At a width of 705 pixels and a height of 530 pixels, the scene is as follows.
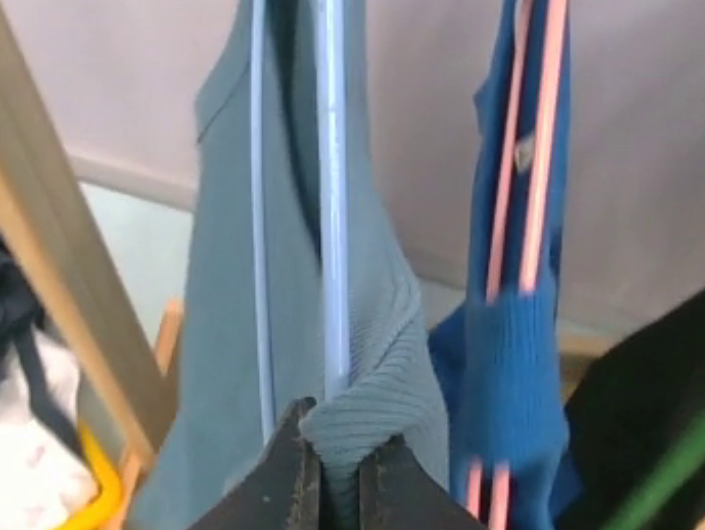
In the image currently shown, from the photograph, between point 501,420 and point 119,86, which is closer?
point 501,420

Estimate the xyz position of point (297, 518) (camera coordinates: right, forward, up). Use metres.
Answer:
(-0.006, 0.089, -0.029)

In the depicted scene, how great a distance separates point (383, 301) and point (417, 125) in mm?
495

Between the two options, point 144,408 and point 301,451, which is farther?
point 144,408

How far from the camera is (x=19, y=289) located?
581 millimetres

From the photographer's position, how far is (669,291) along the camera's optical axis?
0.661 meters

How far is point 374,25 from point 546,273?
1.263ft

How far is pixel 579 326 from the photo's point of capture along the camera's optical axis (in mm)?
726

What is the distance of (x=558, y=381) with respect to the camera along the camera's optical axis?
0.205 meters

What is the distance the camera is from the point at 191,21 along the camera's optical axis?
2.017 ft

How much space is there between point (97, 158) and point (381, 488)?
764 millimetres

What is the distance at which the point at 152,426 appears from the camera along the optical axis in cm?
52.0

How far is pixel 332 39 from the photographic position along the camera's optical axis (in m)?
0.121

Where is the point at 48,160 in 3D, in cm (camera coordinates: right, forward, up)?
(-13.2, 35.0, 4.5)

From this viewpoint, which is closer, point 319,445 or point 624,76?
point 319,445

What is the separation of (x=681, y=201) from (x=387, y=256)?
1.662ft

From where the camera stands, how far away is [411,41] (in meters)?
0.555

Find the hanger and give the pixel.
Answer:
(330, 99)
